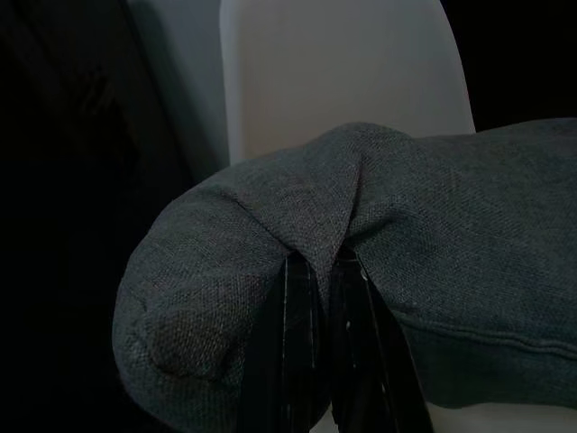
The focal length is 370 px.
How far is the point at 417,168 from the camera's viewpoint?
11.9 centimetres

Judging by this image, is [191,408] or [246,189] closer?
[191,408]

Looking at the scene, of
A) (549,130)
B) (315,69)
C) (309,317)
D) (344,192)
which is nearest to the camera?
(309,317)

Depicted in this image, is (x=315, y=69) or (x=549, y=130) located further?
(x=315, y=69)

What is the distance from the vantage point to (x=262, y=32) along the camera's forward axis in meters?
0.370

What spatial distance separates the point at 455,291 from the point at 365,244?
2.9 cm

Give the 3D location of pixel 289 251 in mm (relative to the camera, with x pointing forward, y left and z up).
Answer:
(106, 1, -11)

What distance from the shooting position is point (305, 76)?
15.87 inches

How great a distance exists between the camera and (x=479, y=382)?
0.109 metres

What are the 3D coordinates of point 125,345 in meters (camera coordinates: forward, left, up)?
(0.080, 0.037, -0.029)

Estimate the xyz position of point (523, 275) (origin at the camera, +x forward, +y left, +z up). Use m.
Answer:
(0.107, -0.069, -0.018)

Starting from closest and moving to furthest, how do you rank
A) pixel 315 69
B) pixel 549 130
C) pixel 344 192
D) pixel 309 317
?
1. pixel 309 317
2. pixel 344 192
3. pixel 549 130
4. pixel 315 69

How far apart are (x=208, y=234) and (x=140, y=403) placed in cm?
5.0

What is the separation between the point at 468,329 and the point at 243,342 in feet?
0.207

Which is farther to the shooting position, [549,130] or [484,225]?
[549,130]

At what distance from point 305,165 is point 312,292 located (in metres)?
0.057

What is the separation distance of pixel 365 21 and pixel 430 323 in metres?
0.396

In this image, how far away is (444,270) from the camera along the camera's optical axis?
10.6 centimetres

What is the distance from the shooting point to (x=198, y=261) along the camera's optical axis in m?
0.105

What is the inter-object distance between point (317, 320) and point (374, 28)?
41.9 centimetres

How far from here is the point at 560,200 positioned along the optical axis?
0.132 m

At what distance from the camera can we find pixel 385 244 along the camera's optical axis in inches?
4.23

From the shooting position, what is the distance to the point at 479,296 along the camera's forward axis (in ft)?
0.341
